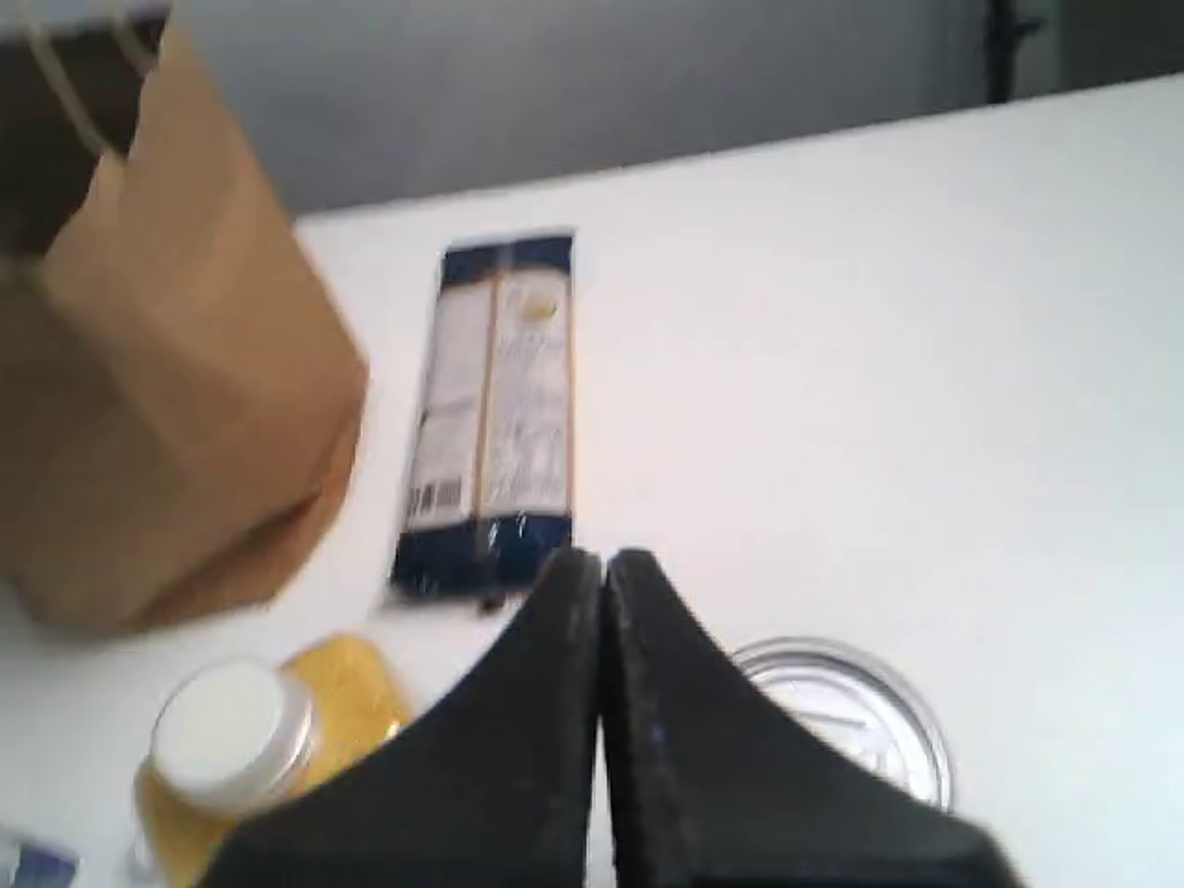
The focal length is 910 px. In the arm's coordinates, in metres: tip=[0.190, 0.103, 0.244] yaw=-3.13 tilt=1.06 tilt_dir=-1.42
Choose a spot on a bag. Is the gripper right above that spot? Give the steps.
Bag: at (156, 406)
Spot straight below the gripper: below the picture
Gap right in the picture ≈ -0.208 m
Gap up in the picture ≈ 0.182 m
Picture right, in the arm's axes = (cos(yaw), sin(yaw)) = (cos(-3.13), sin(-3.13)) = (-1.000, -0.012)
Picture up, in the arm's axes = (-sin(yaw), cos(yaw)) = (0.012, -1.000)
Move = gap right × picture right + gap up × picture up = -0.208 × (-1.000, -0.012) + 0.182 × (0.012, -1.000) = (0.210, -0.180) m
Target = tip + move = (0.190, 0.103) + (0.210, -0.180) = (0.400, -0.077) m
Length of the move = √(0.210² + (-0.180)²) = 0.277 m
Lined up (within 0.02 m)? 0.277 ≥ 0.02, so no
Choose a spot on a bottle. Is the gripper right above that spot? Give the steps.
Bottle: at (280, 759)
Spot straight below the gripper: below the picture
Gap right in the picture ≈ -0.112 m
Gap up in the picture ≈ 0.033 m
Picture right, in the arm's axes = (cos(yaw), sin(yaw)) = (cos(-3.13), sin(-3.13)) = (-1.000, -0.012)
Picture up, in the arm's axes = (-sin(yaw), cos(yaw)) = (0.012, -1.000)
Move = gap right × picture right + gap up × picture up = -0.112 × (-1.000, -0.012) + 0.033 × (0.012, -1.000) = (0.112, -0.032) m
Target = tip + move = (0.190, 0.103) + (0.112, -0.032) = (0.302, 0.071) m
Length of the move = √(0.112² + (-0.032)²) = 0.116 m
Lined up (within 0.02 m)? 0.116 ≥ 0.02, so no
